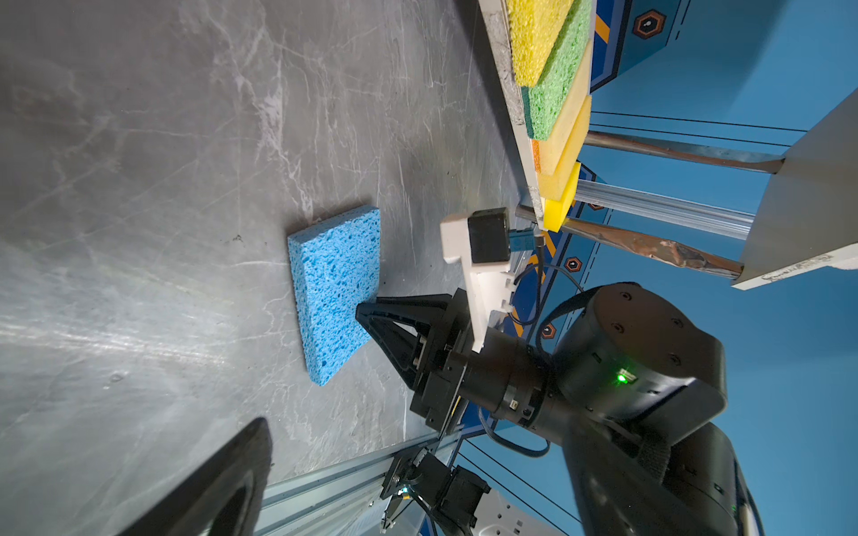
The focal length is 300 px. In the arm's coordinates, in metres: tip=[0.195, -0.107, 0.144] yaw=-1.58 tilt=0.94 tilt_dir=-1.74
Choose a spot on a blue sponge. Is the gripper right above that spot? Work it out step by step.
Blue sponge: pixel (332, 250)
Spot straight below the gripper: (208, 273)
Gap right in the picture ≈ 0.068 m
Gap up in the picture ≈ -0.014 m (measured in the arm's xy plane; from this camera angle, the point appears above the landing spot)
Picture right, in the arm's axes = (cos(yaw), sin(yaw)) = (cos(-1.58), sin(-1.58)) = (-0.009, -1.000)
Picture up, in the arm's axes = (-sin(yaw), cos(yaw)) = (1.000, -0.009)
Move = gap right × picture right + gap up × picture up = 0.068 × (-0.009, -1.000) + (-0.014) × (1.000, -0.009) = (-0.015, -0.068) m
New position = tip + move = (0.195, -0.107) + (-0.015, -0.068) = (0.180, -0.175) m
Length of the move = √((-0.015)² + (-0.068)²) = 0.070 m
Lined up (within 0.02 m)? 0.070 ≥ 0.02, so no
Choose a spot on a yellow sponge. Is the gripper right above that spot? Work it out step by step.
Yellow sponge: pixel (525, 23)
Spot straight below the gripper: (208, 273)
Gap right in the picture ≈ 0.199 m
Gap up in the picture ≈ 0.107 m
Picture right, in the arm's axes = (cos(yaw), sin(yaw)) = (cos(-1.58), sin(-1.58)) = (-0.009, -1.000)
Picture up, in the arm's axes = (-sin(yaw), cos(yaw)) = (1.000, -0.009)
Move = gap right × picture right + gap up × picture up = 0.199 × (-0.009, -1.000) + 0.107 × (1.000, -0.009) = (0.105, -0.200) m
New position = tip + move = (0.195, -0.107) + (0.105, -0.200) = (0.300, -0.307) m
Length of the move = √(0.105² + (-0.200)²) = 0.226 m
Lined up (within 0.02 m)? 0.226 ≥ 0.02, so no
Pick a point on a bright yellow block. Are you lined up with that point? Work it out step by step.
Bright yellow block: pixel (552, 183)
Spot straight below the gripper: (208, 273)
Gap right in the picture ≈ 0.360 m
Gap up in the picture ≈ -0.039 m (measured in the arm's xy plane; from this camera angle, the point appears above the landing spot)
Picture right, in the arm's axes = (cos(yaw), sin(yaw)) = (cos(-1.58), sin(-1.58)) = (-0.009, -1.000)
Picture up, in the arm's axes = (-sin(yaw), cos(yaw)) = (1.000, -0.009)
Move = gap right × picture right + gap up × picture up = 0.360 × (-0.009, -1.000) + (-0.039) × (1.000, -0.009) = (-0.042, -0.360) m
New position = tip + move = (0.195, -0.107) + (-0.042, -0.360) = (0.153, -0.467) m
Length of the move = √((-0.042)² + (-0.360)²) = 0.362 m
Lined up (within 0.02 m)? 0.362 ≥ 0.02, so no
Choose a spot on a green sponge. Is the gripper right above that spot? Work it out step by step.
Green sponge: pixel (543, 97)
Spot straight below the gripper: (208, 273)
Gap right in the picture ≈ 0.250 m
Gap up in the picture ≈ 0.062 m
Picture right, in the arm's axes = (cos(yaw), sin(yaw)) = (cos(-1.58), sin(-1.58)) = (-0.009, -1.000)
Picture up, in the arm's axes = (-sin(yaw), cos(yaw)) = (1.000, -0.009)
Move = gap right × picture right + gap up × picture up = 0.250 × (-0.009, -1.000) + 0.062 × (1.000, -0.009) = (0.060, -0.251) m
New position = tip + move = (0.195, -0.107) + (0.060, -0.251) = (0.255, -0.358) m
Length of the move = √(0.060² + (-0.251)²) = 0.258 m
Lined up (within 0.02 m)? 0.258 ≥ 0.02, so no
